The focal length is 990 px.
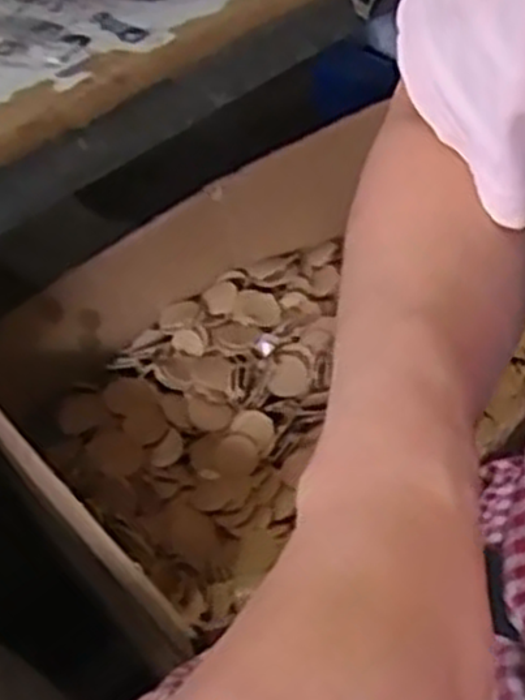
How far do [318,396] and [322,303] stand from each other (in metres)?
0.088

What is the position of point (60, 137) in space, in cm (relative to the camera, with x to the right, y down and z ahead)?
(-10.8, -11.4, 53.9)

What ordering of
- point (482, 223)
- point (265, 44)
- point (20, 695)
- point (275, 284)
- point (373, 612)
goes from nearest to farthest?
point (373, 612), point (482, 223), point (265, 44), point (20, 695), point (275, 284)

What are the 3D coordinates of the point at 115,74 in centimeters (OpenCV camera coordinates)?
(-8.4, -15.8, 57.2)

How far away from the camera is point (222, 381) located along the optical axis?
72.8 centimetres

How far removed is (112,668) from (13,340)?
307 mm

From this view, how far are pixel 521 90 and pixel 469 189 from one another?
0.200 ft

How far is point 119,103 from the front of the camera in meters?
0.565

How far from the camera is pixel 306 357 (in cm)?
74.5

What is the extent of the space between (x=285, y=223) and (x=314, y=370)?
14.6 centimetres

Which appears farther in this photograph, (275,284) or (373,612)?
(275,284)

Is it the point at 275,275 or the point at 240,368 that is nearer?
the point at 240,368

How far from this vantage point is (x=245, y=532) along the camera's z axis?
2.167 feet

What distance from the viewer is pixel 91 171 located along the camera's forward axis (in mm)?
575

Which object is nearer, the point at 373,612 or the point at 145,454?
the point at 373,612

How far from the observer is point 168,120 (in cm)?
60.8

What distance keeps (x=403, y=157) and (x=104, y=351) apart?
40.5 centimetres

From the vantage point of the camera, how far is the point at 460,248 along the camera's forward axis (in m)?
0.349

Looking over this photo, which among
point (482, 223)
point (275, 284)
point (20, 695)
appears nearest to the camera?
point (482, 223)

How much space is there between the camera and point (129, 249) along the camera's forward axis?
72.7 cm

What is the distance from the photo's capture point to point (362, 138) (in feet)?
2.744

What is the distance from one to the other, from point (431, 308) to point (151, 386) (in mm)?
440

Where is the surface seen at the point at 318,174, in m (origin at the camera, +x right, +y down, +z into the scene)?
(0.047, -0.147, 0.823)
